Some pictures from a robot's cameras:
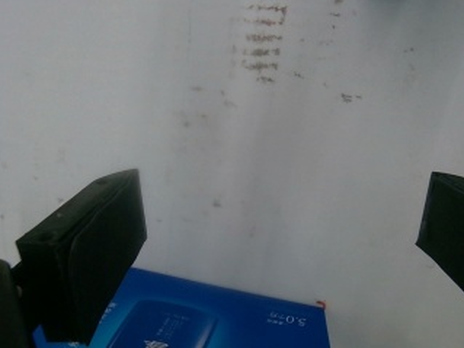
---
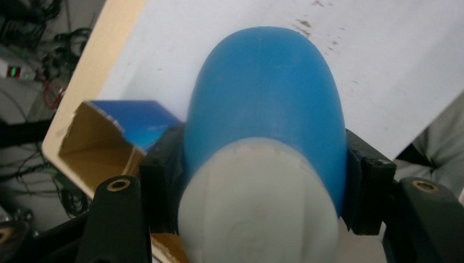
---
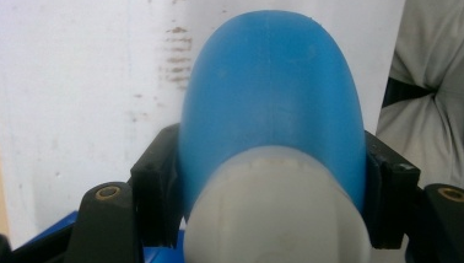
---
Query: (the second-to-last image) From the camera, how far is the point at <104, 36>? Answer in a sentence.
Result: The z-distance from the camera to the point at <104, 36> is 18.5 in.
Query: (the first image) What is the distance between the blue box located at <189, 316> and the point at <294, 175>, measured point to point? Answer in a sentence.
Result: In the real scene, the blue box located at <189, 316> and the point at <294, 175> are separated by 5.7 in, point to point.
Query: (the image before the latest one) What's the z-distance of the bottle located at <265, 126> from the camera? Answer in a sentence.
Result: Relative to the camera, the bottle located at <265, 126> sits at a depth of 2.9 in.
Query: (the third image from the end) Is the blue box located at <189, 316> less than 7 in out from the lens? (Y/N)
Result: N
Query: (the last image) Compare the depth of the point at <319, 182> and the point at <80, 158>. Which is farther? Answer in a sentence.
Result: Between the point at <319, 182> and the point at <80, 158>, the object deeper in the scene is the point at <80, 158>.
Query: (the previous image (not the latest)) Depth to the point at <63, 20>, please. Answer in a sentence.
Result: The depth at the point at <63, 20> is 49.5 in.
